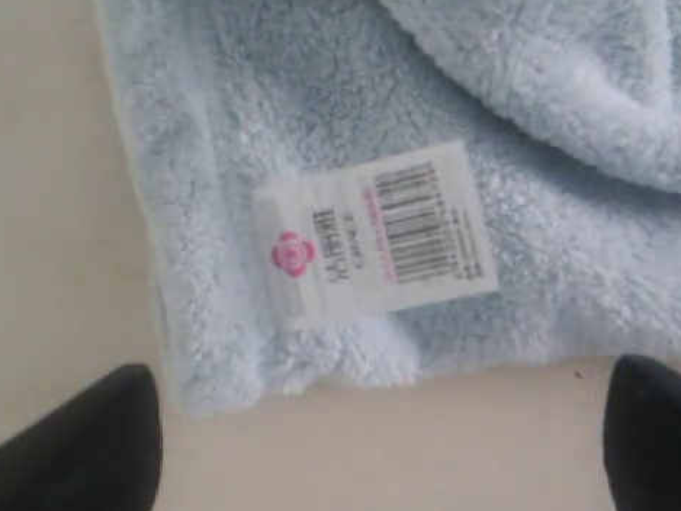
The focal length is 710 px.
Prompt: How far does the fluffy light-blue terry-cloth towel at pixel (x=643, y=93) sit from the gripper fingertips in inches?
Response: 4.3 in

